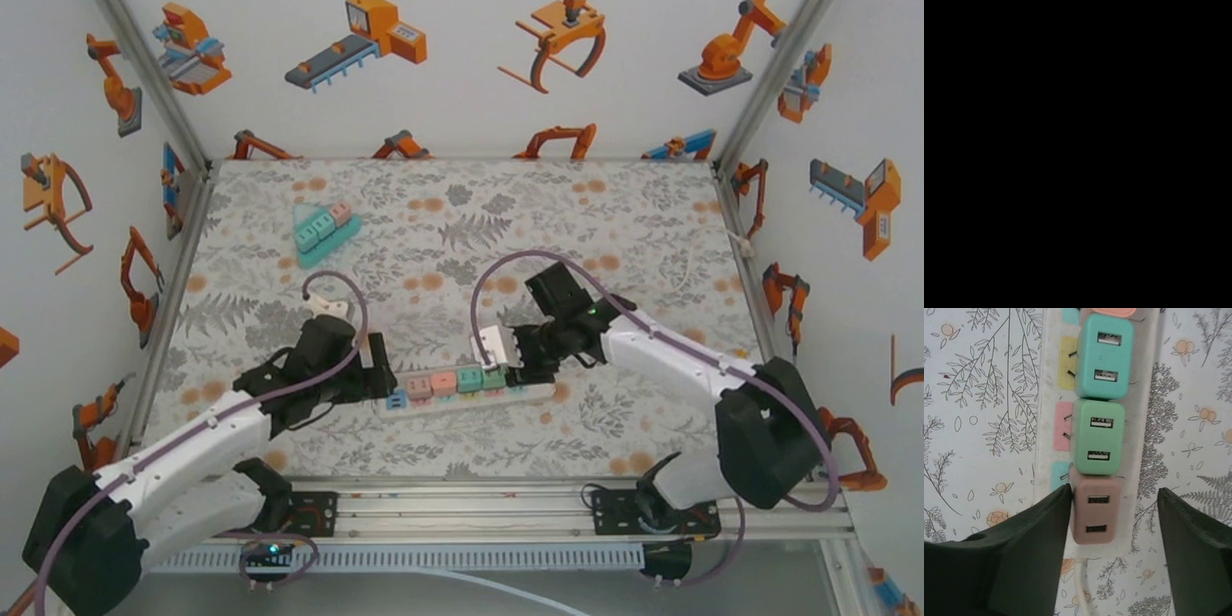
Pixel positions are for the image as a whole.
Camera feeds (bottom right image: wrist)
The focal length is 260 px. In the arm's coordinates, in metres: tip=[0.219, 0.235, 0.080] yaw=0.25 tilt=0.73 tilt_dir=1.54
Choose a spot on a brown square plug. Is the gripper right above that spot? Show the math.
Brown square plug: pixel (1096, 512)
Going straight down, the gripper lands at: (1113, 492)
Gap right in the picture ≈ -0.011 m
Gap up in the picture ≈ -0.010 m
Picture right, in the arm's axes = (cos(yaw), sin(yaw)) = (cos(0.25), sin(0.25)) = (0.969, 0.247)
Picture up, in the arm's axes = (-sin(yaw), cos(yaw)) = (-0.247, 0.969)
Move = gap right × picture right + gap up × picture up = -0.011 × (0.969, 0.247) + (-0.010) × (-0.247, 0.969) = (-0.008, -0.012) m
Goal = tip + move = (0.219, 0.235) + (-0.008, -0.012) = (0.211, 0.223) m
Length of the move = √((-0.008)² + (-0.012)²) = 0.014 m
Lined up (within 0.02 m)? 0.014 < 0.02, so yes
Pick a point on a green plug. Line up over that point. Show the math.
Green plug: pixel (1097, 436)
Going straight down, the gripper lands at: (1113, 492)
Gap right in the picture ≈ -0.010 m
Gap up in the picture ≈ 0.033 m
Picture right, in the arm's axes = (cos(yaw), sin(yaw)) = (cos(0.25), sin(0.25)) = (0.969, 0.247)
Picture up, in the arm's axes = (-sin(yaw), cos(yaw)) = (-0.247, 0.969)
Move = gap right × picture right + gap up × picture up = -0.010 × (0.969, 0.247) + 0.033 × (-0.247, 0.969) = (-0.018, 0.030) m
Goal = tip + move = (0.219, 0.235) + (-0.018, 0.030) = (0.201, 0.265) m
Length of the move = √((-0.018)² + 0.030²) = 0.035 m
Already lined up (within 0.02 m)? 0.035 ≥ 0.02, so no
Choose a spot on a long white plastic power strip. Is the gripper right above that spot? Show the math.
Long white plastic power strip: pixel (1144, 401)
Going straight down, the gripper lands at: (1113, 492)
Gap right in the picture ≈ 0.032 m
Gap up in the picture ≈ 0.054 m
Picture right, in the arm's axes = (cos(yaw), sin(yaw)) = (cos(0.25), sin(0.25)) = (0.969, 0.247)
Picture up, in the arm's axes = (-sin(yaw), cos(yaw)) = (-0.247, 0.969)
Move = gap right × picture right + gap up × picture up = 0.032 × (0.969, 0.247) + 0.054 × (-0.247, 0.969) = (0.018, 0.060) m
Goal = tip + move = (0.219, 0.235) + (0.018, 0.060) = (0.237, 0.295) m
Length of the move = √(0.018² + 0.060²) = 0.063 m
Lined up (within 0.02 m)? 0.063 ≥ 0.02, so no
